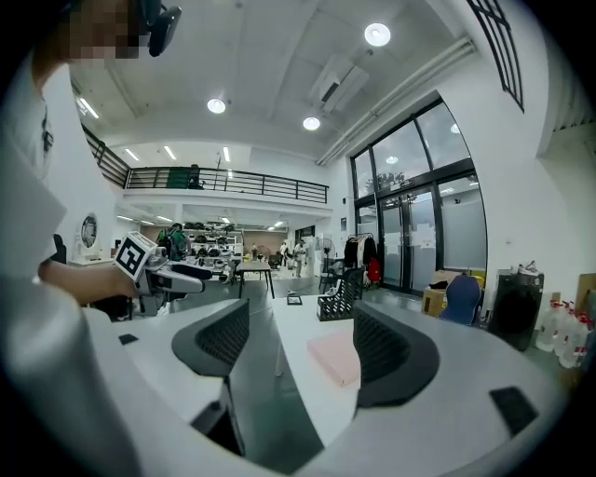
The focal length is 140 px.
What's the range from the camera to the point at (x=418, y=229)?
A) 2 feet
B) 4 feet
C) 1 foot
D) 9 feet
D

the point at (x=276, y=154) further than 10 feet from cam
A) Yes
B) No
A

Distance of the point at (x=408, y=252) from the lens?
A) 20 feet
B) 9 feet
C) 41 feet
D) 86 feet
B

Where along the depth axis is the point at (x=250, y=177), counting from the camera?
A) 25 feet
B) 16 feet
B

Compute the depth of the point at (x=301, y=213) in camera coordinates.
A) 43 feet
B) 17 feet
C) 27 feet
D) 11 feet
B

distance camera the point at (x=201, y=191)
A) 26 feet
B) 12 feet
B

